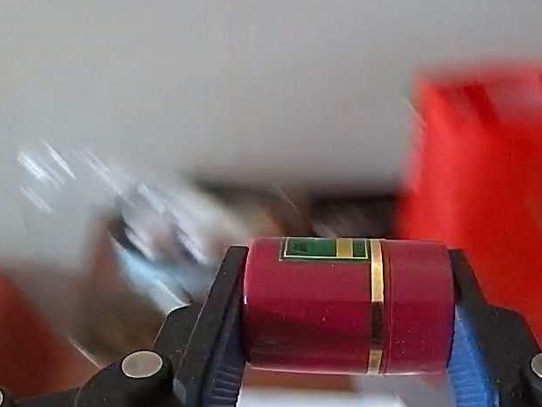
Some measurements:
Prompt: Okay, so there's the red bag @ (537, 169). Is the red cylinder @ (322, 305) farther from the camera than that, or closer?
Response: Closer

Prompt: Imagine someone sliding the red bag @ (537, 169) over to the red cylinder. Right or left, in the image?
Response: Left

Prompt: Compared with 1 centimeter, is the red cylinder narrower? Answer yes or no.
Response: No

